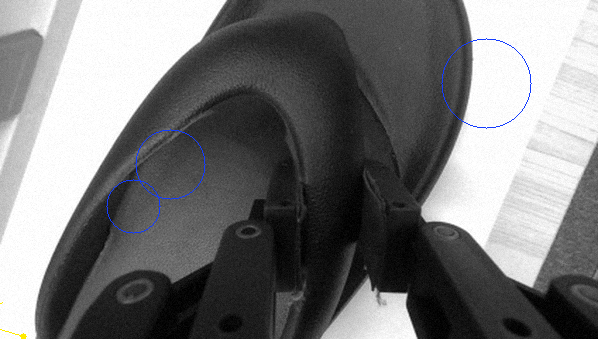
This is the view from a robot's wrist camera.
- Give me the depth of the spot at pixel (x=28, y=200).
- Looking through the camera, the spot at pixel (x=28, y=200) is about 5.9 inches away.
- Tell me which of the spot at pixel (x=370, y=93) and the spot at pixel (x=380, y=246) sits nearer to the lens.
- Out of the spot at pixel (x=370, y=93) and the spot at pixel (x=380, y=246), closest to the camera is the spot at pixel (x=380, y=246).
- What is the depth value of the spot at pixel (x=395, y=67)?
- The spot at pixel (x=395, y=67) sits 5.1 inches from the camera.
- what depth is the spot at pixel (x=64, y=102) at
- The depth at the spot at pixel (x=64, y=102) is 5.8 inches.
